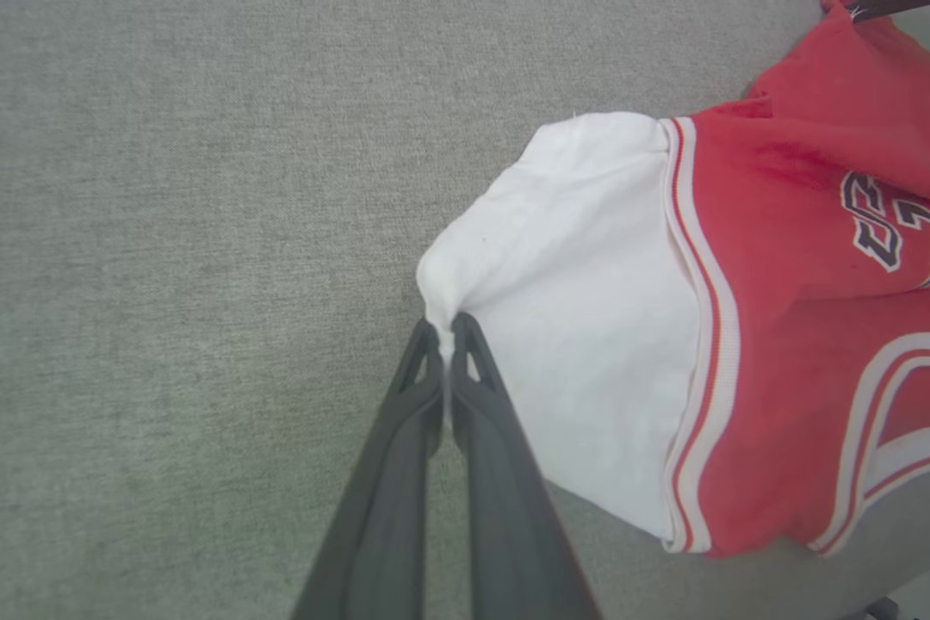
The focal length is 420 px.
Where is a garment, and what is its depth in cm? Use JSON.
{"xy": [831, 196], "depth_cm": 18.9}
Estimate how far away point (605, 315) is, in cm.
14.9
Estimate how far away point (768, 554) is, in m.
0.160
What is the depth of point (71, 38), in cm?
14.7
